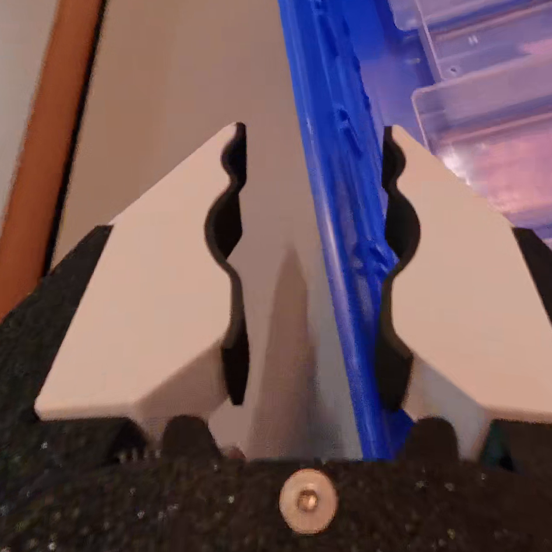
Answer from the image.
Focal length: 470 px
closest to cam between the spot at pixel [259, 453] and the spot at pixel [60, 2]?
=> the spot at pixel [259, 453]
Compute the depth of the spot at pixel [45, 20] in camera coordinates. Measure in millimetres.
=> around 271 mm
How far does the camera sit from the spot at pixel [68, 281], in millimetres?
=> around 86 mm
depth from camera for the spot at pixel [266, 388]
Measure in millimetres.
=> around 217 mm
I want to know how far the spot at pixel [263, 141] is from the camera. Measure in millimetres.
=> around 236 mm
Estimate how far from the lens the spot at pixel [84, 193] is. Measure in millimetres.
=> around 269 mm
